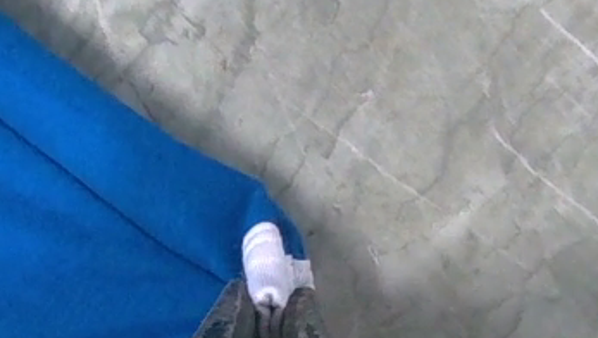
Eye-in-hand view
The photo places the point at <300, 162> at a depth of 15.2cm.
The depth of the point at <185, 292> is 15.4cm.
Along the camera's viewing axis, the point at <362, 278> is 15.1cm out.
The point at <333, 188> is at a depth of 15.1cm.
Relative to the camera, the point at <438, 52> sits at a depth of 14.5cm.
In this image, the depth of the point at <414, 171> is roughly 14.8cm.
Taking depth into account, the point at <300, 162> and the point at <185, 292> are 3.6cm apart.
